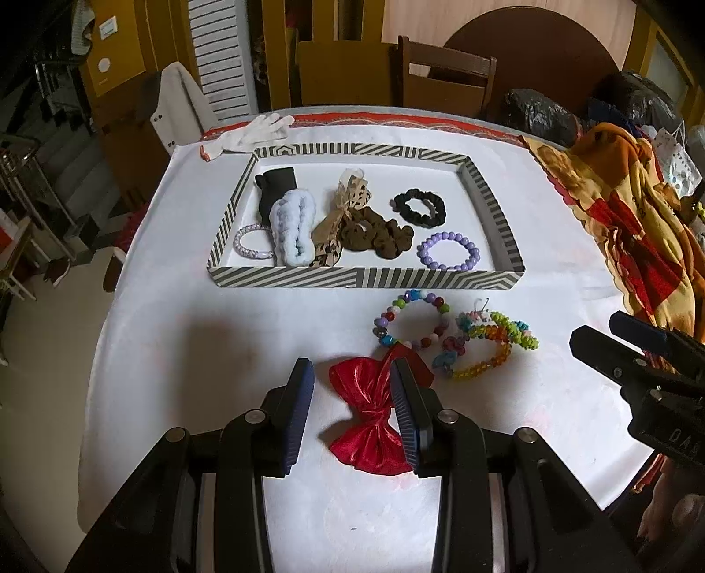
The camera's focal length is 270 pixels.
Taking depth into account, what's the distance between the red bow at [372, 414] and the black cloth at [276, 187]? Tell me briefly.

Close to 0.264 m.

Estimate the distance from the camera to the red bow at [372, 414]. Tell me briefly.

About 0.193 m from the camera.

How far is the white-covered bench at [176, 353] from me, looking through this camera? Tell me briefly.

0.226 m, roughly.

